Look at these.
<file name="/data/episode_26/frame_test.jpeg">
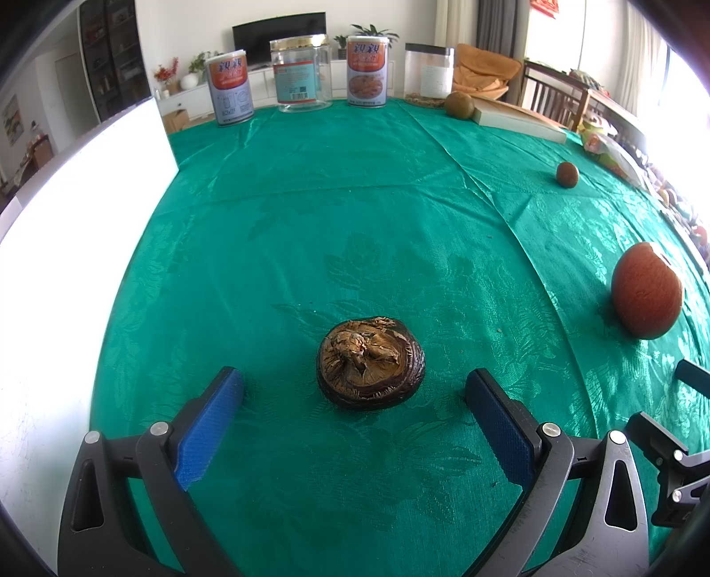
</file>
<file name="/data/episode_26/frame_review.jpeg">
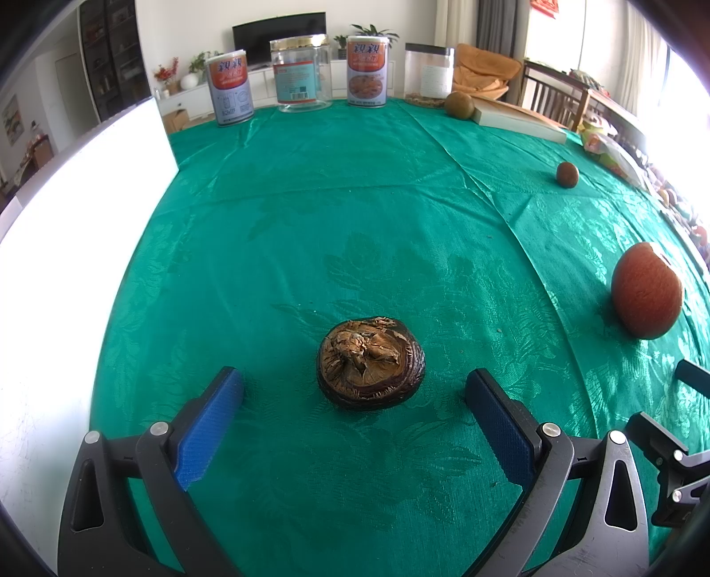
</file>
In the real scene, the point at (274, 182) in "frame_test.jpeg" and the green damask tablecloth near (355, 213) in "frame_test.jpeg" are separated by 8.3 centimeters, point to point.
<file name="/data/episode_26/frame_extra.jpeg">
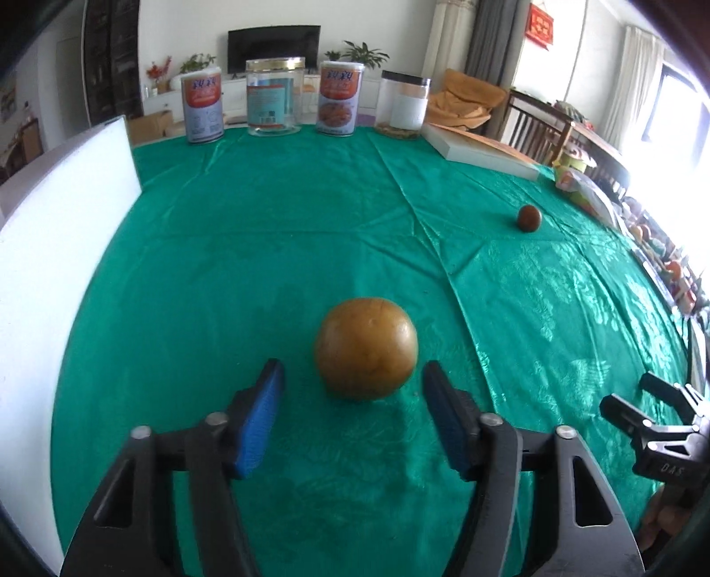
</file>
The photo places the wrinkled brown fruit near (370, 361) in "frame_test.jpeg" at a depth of 9.3 centimeters.
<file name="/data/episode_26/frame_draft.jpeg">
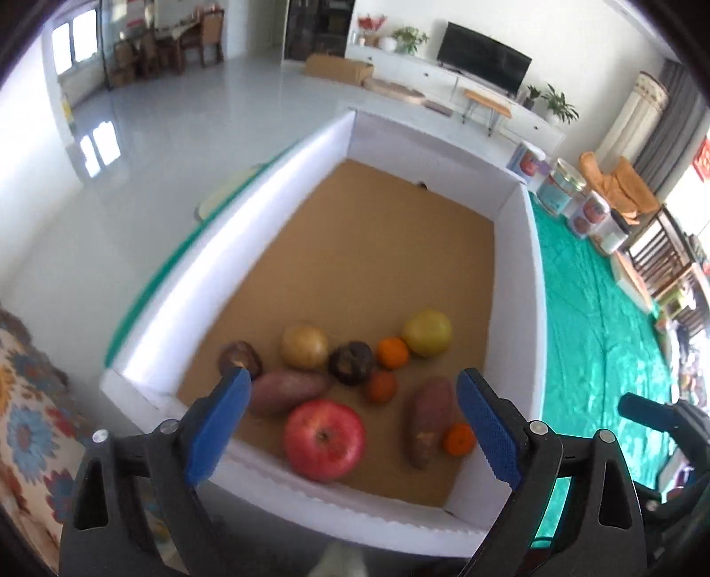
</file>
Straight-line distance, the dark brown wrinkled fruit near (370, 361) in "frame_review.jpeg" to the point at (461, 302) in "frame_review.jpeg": 7.0 centimeters.
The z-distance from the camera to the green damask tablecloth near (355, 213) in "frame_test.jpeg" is 18.1 centimeters.
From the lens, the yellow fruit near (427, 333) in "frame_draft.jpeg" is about 24.2 centimeters away.
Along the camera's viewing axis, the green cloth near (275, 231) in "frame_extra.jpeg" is 20.5 centimeters out.
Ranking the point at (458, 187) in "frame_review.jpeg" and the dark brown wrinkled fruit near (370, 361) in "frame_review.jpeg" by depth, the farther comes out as the point at (458, 187) in "frame_review.jpeg".
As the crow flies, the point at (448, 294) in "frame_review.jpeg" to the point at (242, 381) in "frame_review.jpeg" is 11.1 centimeters.
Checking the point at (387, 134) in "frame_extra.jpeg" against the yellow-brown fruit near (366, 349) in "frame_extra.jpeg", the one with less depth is the yellow-brown fruit near (366, 349) in "frame_extra.jpeg".
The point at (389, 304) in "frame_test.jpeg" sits 13.7 centimeters from the camera.
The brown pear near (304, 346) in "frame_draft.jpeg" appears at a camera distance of 22.1 centimeters.
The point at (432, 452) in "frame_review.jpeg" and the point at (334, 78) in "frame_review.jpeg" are 49.7 centimeters apart.
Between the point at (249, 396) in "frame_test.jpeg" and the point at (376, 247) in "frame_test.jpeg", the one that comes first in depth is the point at (249, 396) in "frame_test.jpeg".
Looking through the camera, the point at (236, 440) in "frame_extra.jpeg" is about 6.4 centimeters away.
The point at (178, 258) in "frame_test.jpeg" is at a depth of 16.0 centimeters.
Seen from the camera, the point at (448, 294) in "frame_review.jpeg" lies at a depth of 13.9 centimeters.
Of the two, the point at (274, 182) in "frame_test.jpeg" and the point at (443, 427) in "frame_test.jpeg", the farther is the point at (274, 182) in "frame_test.jpeg".
